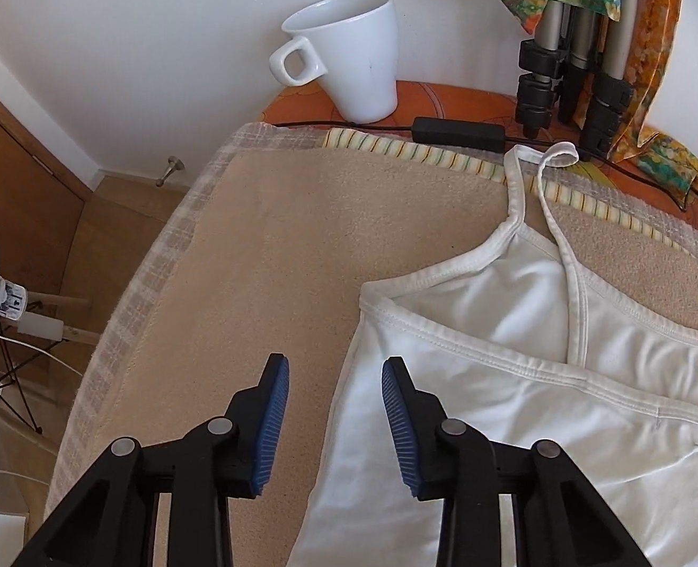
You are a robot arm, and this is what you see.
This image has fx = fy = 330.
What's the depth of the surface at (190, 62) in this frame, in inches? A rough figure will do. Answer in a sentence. I'd estimate 13 inches.
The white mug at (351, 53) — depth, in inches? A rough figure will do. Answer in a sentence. I'd say 7 inches.
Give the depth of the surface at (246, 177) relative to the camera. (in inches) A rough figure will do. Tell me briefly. Around 10 inches.
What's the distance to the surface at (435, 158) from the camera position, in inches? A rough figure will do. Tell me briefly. Roughly 8 inches.
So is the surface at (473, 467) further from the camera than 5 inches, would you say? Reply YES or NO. NO
